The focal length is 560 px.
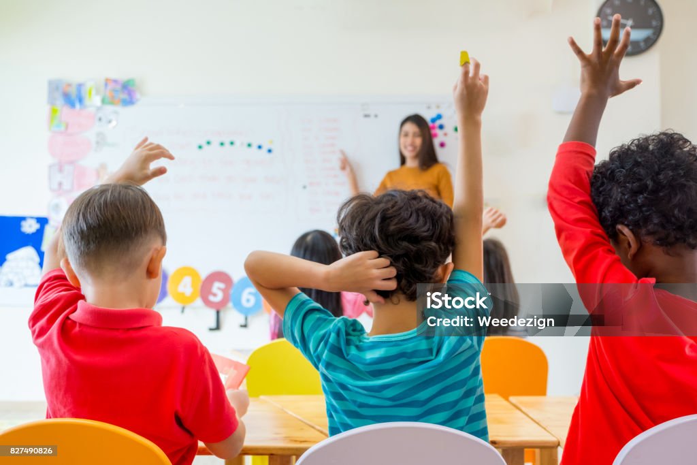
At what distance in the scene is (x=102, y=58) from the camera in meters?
3.24

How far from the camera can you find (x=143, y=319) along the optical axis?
0.98m

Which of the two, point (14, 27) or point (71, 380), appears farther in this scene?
point (14, 27)

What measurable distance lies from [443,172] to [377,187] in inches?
14.7

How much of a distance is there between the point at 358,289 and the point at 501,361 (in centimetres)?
118

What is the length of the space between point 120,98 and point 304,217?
4.08 feet

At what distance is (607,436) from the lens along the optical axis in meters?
0.99

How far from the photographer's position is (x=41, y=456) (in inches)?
33.3

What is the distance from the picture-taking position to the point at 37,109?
3.25m

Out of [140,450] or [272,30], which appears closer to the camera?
[140,450]

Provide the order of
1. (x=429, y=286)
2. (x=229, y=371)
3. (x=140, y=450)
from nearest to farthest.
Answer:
(x=140, y=450) < (x=429, y=286) < (x=229, y=371)

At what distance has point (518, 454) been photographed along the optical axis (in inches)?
50.7

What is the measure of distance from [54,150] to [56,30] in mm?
703

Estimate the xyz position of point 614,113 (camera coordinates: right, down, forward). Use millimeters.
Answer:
(1443, -647, 3062)

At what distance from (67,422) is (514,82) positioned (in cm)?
290

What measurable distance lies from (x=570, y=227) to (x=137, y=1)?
121 inches

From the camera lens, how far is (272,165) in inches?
125

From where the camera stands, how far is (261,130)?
3182 millimetres

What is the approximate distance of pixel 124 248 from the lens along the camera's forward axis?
3.37 ft

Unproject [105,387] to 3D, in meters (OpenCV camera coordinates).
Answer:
(-0.41, 0.26, 0.95)

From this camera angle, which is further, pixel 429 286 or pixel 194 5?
pixel 194 5

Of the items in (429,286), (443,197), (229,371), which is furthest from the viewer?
(443,197)

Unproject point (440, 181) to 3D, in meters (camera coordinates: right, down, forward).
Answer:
(0.51, -0.28, 3.10)
